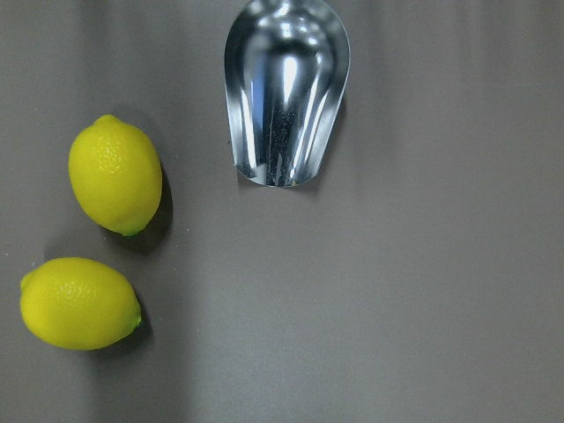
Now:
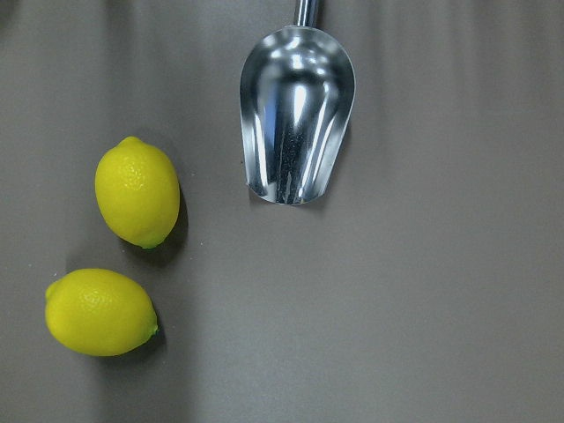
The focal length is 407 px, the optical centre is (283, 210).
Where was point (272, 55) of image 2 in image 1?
[259, 24]
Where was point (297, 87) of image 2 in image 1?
[287, 59]
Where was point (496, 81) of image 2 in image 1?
[503, 51]
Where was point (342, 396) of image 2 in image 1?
[338, 387]
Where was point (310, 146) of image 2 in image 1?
[302, 124]
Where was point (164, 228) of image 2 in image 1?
[144, 214]
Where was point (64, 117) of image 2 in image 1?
[37, 95]
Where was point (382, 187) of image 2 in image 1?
[380, 167]
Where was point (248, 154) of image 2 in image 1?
[234, 133]
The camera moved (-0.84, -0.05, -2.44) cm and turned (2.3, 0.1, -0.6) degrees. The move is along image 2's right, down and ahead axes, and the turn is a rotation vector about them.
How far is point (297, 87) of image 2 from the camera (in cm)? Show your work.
Match in image 1: (287, 59)
Lens distortion: small
Corrected for the turn = (287, 59) rotated by (-2.3, -0.1, 0.6) degrees = (288, 77)
Parallax in y = 77 − 87 = -10 px
Pixels from centre = 77 − 210 = -133 px
Depth = (focal length × move down − pixels from centre × move ahead) / parallax = (407 × (-0.05) − (-133) × (-2.44)) / (-10) = (-20.35 − 324.52) / (-10) = -344.87 / (-10) = 34.5 cm
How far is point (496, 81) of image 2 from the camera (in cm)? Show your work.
Match in image 1: (503, 51)
Lens distortion: small
Corrected for the turn = (503, 51) rotated by (-2.3, -0.1, 0.6) degrees = (500, 72)
Parallax in y = 72 − 81 = -9 px, too small to triangulate
Depth ≈ 38.8 cm
